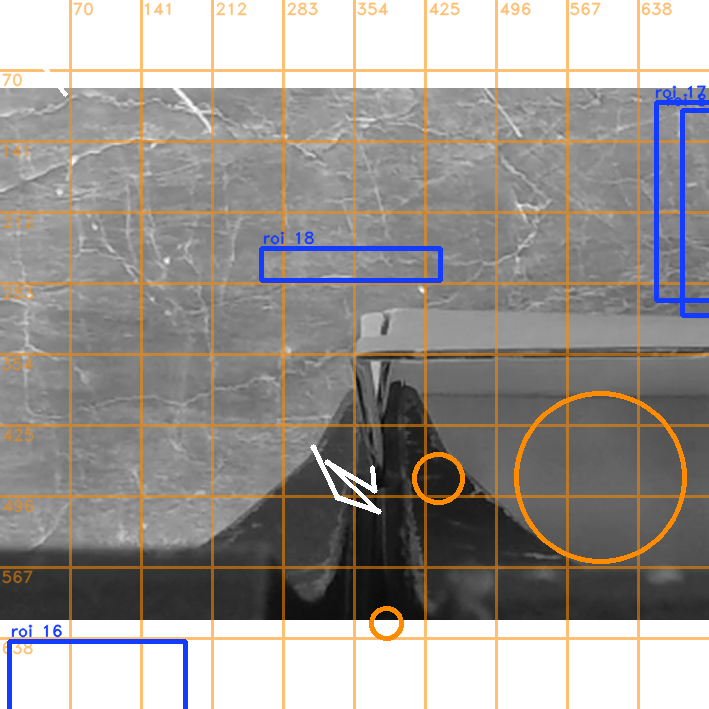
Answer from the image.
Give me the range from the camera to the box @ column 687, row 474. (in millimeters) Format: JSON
{"value_mm": 194}
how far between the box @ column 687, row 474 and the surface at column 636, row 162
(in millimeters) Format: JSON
{"value_mm": 92}
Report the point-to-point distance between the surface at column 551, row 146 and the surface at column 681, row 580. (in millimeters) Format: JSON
{"value_mm": 212}
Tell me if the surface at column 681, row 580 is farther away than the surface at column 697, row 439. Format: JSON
{"value": false}
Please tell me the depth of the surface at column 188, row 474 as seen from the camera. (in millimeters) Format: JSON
{"value_mm": 201}
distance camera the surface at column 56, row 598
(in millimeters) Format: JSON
{"value_mm": 34}
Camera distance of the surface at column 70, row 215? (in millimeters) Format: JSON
{"value_mm": 220}
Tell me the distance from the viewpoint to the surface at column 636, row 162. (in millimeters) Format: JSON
{"value_mm": 228}
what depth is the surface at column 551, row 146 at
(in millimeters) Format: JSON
{"value_mm": 229}
